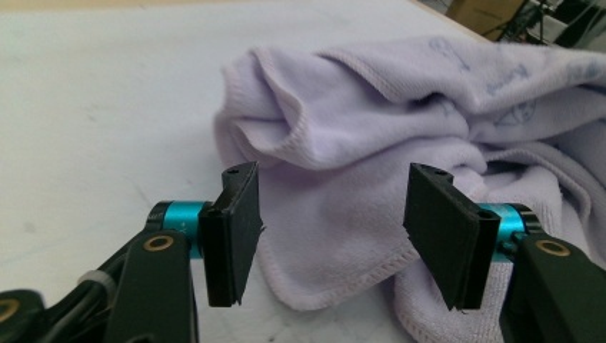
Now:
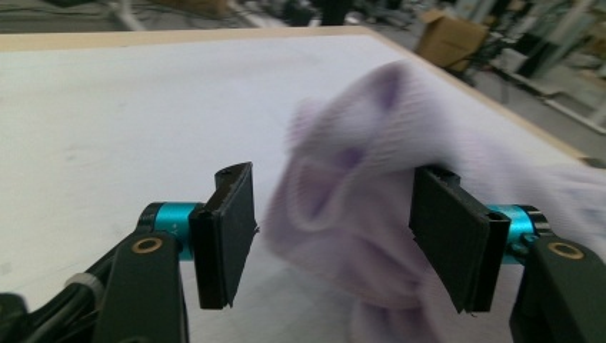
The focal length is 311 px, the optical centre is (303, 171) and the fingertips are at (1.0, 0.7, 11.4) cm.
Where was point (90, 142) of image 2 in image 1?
[111, 102]
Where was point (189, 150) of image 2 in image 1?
[212, 113]
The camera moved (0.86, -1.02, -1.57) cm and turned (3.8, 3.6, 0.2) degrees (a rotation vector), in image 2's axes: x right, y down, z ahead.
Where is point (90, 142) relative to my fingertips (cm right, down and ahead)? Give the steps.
Same point in image 1: (111, 102)
Lens distortion: small
Without the rotation = (111, 102) rotated by (-3.8, -3.6, -0.2) degrees = (85, 122)
Parallax in y = 122 - 142 = -20 px
Pixels from centre = 122 - 171 = -49 px
Depth = (focal length * move down - pixels from centre * move ahead) / parallax = (311 * (-1.02) - (-49) * (-1.57)) / (-20) = (-317.22 - 76.93) / (-20) = -394.15 / (-20) = 19.7 cm
Right of the camera = (x - centre x) * depth / focal length = (90 - 303) * 19.7 / 311 = -13.5 cm
Down from the camera = (y - centre y) * depth / focal length = (142 - 171) * 19.7 / 311 = -1.8 cm
From the fingertips = (right, down, depth) - fingertips = (-13.5, -1.8, 19.7) - (1.0, 0.7, 11.4) = (-14.5, -2.5, 8.3) cm
Between the fingers? no
